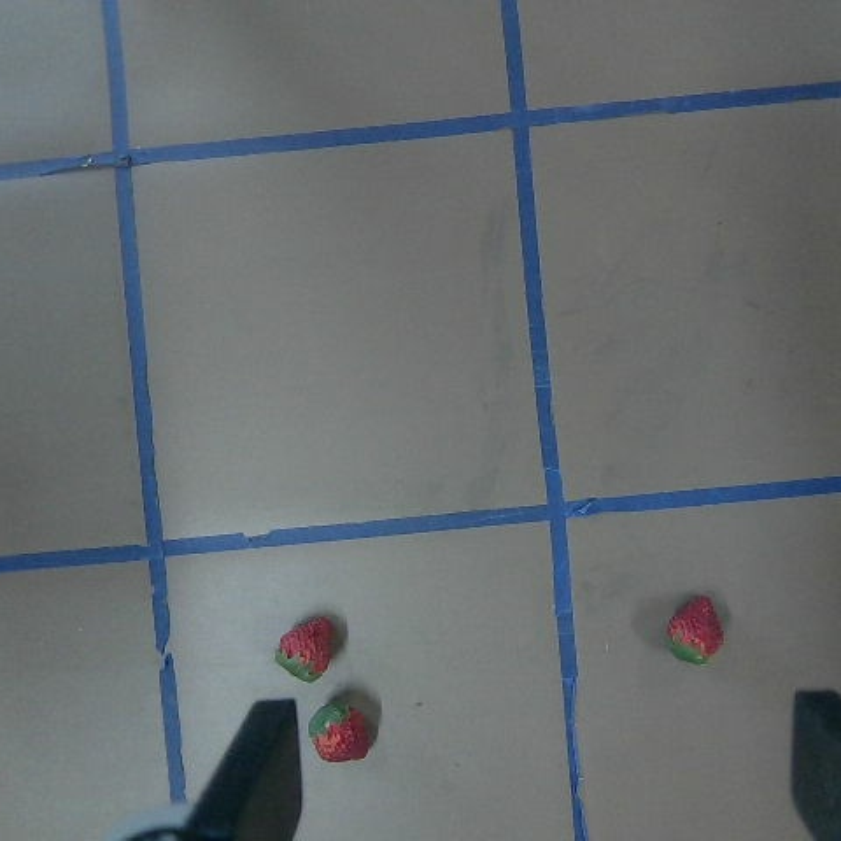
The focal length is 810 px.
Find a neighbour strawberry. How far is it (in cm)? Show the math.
Location: (339, 727)
Edges: (309, 732), (370, 732)
Span in the image = 370 - 309 = 61 px
Physical span: about 3.5 cm
Depth = focal length * physical span / span in the image = 810 * 3.5 / 61 = 46.5 cm
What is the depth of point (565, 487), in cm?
49.1
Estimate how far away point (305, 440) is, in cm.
49.1
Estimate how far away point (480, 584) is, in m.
0.492
